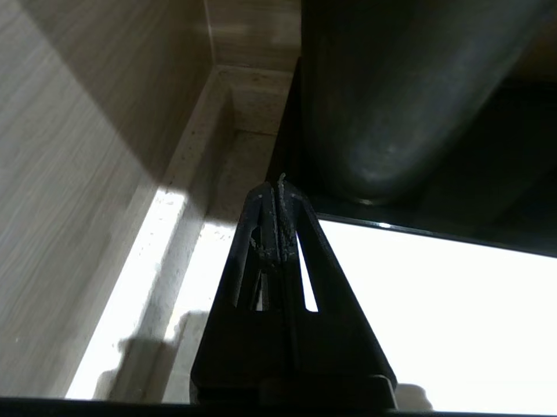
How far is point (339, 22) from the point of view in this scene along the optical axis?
0.100 m

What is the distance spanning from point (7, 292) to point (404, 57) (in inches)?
4.94

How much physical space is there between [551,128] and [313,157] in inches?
5.03

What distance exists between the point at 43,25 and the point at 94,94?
0.094 feet

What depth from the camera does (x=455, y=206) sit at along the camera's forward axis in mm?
168

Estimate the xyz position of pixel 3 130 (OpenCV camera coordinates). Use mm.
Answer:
(-74, -21, 94)

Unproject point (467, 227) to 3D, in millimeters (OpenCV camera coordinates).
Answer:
(78, 8, 163)

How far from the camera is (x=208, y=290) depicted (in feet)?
0.685

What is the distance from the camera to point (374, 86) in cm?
10.9

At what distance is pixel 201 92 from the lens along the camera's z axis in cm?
23.2

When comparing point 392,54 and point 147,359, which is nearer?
point 392,54

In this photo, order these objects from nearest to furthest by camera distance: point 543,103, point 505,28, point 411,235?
point 505,28
point 411,235
point 543,103

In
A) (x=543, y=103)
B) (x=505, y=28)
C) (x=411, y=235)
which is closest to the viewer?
(x=505, y=28)

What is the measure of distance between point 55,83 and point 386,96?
99mm

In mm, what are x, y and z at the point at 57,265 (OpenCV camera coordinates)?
(-74, 19, 118)

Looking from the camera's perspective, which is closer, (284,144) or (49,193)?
(49,193)

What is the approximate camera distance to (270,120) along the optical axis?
0.264 m

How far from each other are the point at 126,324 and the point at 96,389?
0.089 ft

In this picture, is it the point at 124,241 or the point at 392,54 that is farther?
the point at 124,241

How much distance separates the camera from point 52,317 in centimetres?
11.8

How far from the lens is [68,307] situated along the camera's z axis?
4.92 inches

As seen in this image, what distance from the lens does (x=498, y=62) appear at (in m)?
0.102

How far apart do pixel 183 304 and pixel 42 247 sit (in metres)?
0.099
